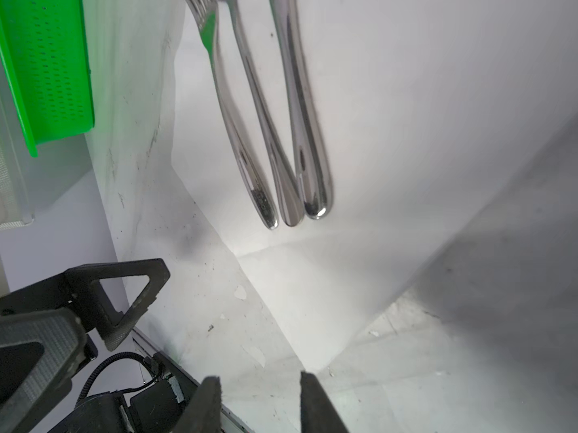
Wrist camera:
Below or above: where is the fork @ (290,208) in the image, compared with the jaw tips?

The fork @ (290,208) appears above the jaw tips in the image.

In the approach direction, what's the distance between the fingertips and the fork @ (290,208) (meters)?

Around 0.072 meters forward.

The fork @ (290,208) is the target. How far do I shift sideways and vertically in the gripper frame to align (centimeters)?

Move the gripper 1.9 centimeters to the right and 3.3 centimeters up.

